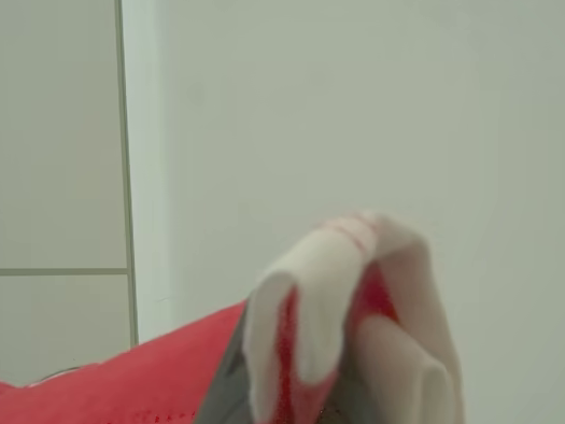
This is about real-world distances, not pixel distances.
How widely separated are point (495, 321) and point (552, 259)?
80mm

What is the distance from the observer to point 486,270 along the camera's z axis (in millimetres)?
507

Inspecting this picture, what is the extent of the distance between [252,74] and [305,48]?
0.075 meters

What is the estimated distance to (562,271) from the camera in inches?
18.63

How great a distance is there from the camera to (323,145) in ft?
1.914

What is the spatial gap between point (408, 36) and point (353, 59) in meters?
0.060

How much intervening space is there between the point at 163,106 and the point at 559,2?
1.523ft

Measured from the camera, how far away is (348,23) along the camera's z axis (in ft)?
1.853

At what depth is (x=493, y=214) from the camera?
19.81 inches

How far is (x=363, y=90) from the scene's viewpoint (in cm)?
55.7

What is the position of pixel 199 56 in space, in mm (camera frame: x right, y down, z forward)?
(-100, -187, 676)

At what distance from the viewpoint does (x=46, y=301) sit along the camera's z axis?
0.639 meters

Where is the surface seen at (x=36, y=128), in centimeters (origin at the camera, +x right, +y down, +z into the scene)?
(-28.9, -9.6, 65.0)

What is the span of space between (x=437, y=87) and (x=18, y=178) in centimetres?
48.0

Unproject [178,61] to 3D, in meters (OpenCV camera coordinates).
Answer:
(-0.130, -0.186, 0.699)

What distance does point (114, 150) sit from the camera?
672 mm

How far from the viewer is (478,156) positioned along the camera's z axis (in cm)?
50.7

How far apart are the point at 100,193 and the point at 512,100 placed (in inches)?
18.70
